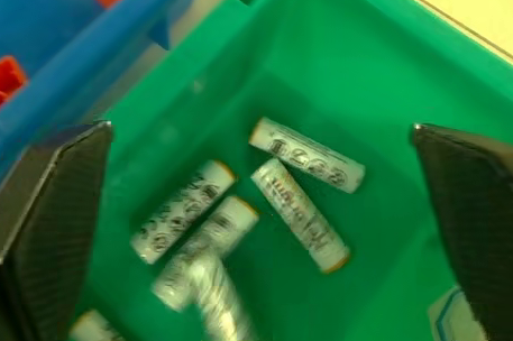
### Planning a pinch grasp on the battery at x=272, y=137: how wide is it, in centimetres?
1.4

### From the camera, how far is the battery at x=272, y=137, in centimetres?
20.1

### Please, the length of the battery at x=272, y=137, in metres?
0.053

